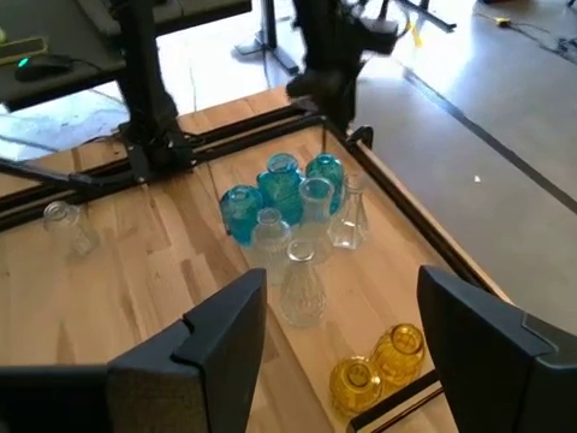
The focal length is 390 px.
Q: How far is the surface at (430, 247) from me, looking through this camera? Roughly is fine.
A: 0.7m
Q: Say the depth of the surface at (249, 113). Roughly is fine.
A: 0.9m
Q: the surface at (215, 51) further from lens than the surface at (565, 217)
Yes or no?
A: yes
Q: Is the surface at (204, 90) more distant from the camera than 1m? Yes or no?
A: yes
